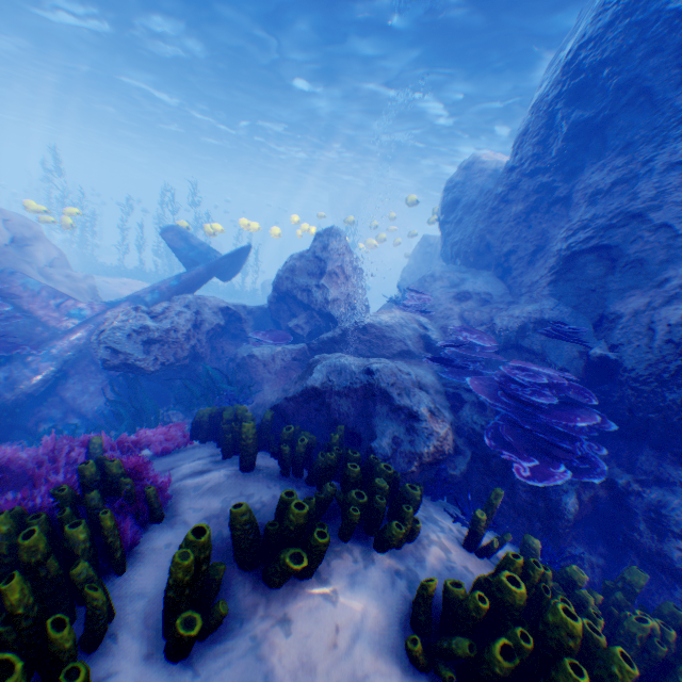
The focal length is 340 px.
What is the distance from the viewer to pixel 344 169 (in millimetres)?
32250

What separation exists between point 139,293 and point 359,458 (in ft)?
28.7

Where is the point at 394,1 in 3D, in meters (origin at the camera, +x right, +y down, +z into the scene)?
(1.76, -11.09, 11.14)

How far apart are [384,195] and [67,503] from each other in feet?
139

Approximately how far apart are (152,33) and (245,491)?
21022mm

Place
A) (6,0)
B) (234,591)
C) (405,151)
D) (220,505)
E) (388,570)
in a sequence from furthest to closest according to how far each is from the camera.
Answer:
(405,151) → (6,0) → (220,505) → (388,570) → (234,591)

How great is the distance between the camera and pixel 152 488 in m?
3.17

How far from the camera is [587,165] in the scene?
7.00 metres

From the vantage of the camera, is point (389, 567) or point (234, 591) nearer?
point (234, 591)

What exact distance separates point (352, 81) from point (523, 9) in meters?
8.18

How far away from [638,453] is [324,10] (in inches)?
627

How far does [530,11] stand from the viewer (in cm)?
1054

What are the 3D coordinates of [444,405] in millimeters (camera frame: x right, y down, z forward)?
(1753, 1088, 5754)

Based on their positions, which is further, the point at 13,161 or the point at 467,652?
the point at 13,161

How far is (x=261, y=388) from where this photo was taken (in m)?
8.14

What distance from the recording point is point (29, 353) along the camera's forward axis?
25.4 ft

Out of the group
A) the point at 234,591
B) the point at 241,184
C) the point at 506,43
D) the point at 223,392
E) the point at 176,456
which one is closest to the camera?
the point at 234,591

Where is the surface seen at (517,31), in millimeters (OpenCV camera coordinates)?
(5915, -10383, 11438)

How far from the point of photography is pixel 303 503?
2.89m

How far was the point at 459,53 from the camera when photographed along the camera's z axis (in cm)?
1307

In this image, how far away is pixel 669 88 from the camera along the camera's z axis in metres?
5.61

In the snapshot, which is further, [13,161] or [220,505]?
[13,161]

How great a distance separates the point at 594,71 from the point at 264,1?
11.8 m
